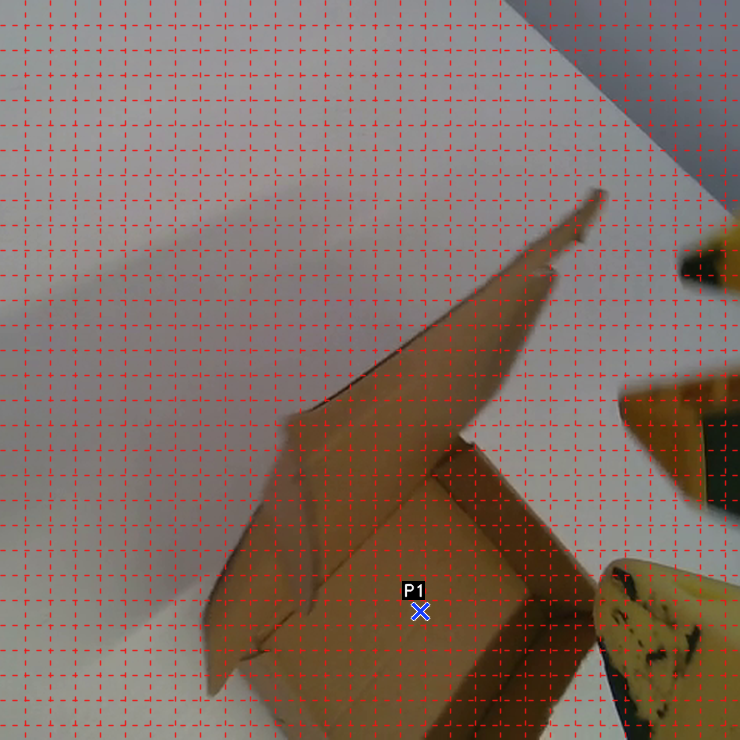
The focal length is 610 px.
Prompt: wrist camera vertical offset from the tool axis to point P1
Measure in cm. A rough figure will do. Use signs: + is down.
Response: 17

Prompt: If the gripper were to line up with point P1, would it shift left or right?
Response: right

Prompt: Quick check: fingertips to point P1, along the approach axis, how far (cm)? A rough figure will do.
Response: 15

